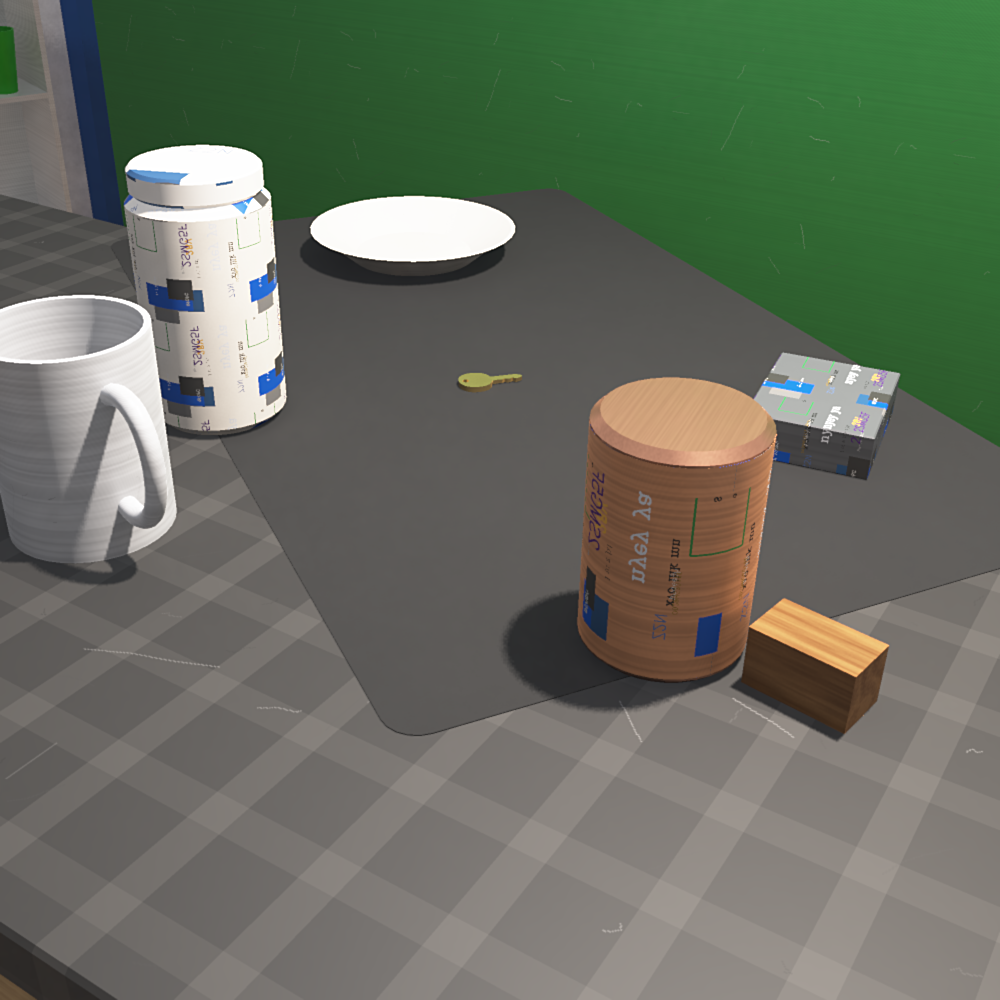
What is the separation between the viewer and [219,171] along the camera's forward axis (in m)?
0.646

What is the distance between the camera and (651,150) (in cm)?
111.7

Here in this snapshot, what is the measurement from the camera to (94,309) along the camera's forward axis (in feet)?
2.000

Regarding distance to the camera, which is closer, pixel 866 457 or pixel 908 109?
pixel 866 457

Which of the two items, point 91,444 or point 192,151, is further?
point 192,151

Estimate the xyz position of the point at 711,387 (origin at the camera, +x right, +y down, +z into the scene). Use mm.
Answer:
(88, -47, 513)

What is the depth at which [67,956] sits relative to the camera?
0.397 metres

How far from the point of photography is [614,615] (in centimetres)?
50.9

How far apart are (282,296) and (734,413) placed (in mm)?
486

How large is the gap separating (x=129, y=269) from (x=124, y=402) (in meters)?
0.430

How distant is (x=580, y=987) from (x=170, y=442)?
418mm

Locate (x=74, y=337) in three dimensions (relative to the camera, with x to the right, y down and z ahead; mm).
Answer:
(-212, -81, 616)

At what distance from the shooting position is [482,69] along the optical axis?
117.6 centimetres

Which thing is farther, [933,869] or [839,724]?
[839,724]

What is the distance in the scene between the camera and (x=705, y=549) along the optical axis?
48.3 cm

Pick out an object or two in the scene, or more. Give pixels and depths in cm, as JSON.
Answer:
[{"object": "key", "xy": [484, 381], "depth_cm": 76.6}, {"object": "mug", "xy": [82, 430], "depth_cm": 56.0}]

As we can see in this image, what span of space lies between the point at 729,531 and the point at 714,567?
1.6 centimetres

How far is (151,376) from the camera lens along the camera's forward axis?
1.910ft
